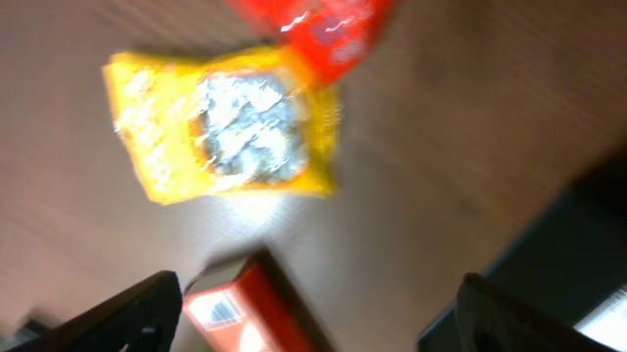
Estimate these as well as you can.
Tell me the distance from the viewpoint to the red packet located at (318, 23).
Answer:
approximately 18.4 cm
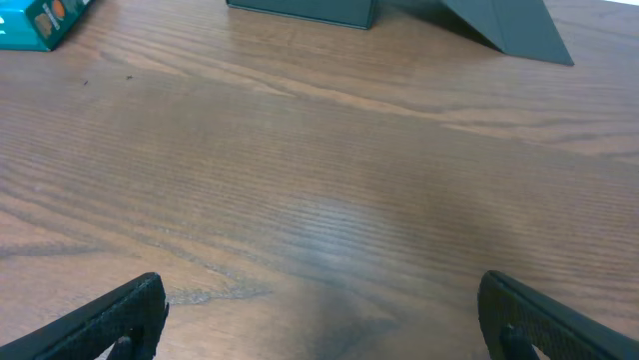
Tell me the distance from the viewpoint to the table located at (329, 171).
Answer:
approximately 25.9 cm
